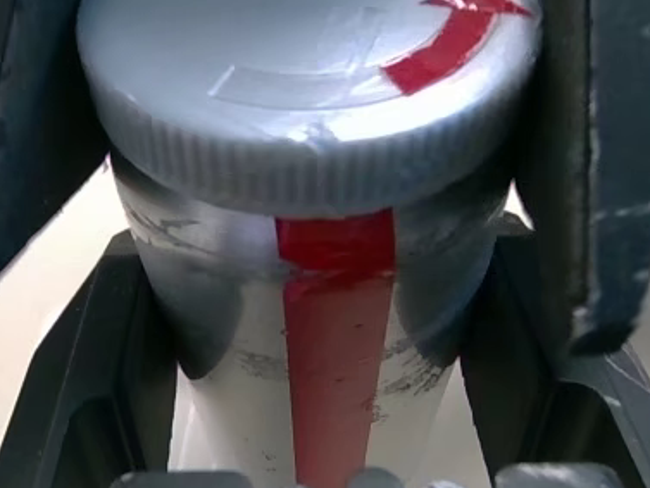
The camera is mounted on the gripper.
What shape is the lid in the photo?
It is round, like a short disc with a ridged edge.

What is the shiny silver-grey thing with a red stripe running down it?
A capped bottle or canister

Checking: how far is the cap at 297,26 from the spot at 354,64 in centimeters? Tell me briefly.
Approximately 0.9 centimetres.

distance camera the silver-grey bottle at 230,323
Report lengths in centimeters. Tell me briefly.
Close to 8.6 centimetres.

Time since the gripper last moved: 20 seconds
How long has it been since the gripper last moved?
It has been 20 seconds since the gripper last moved.

For this image, determine the depth of the spot at 542,407. Report lengths in centimeters. Tell me briefly.
That's 8.8 centimetres.

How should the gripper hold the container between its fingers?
Grip it evenly from both sides around the body, below the lid, with gentle pressure so it doesn't slip or get dented.

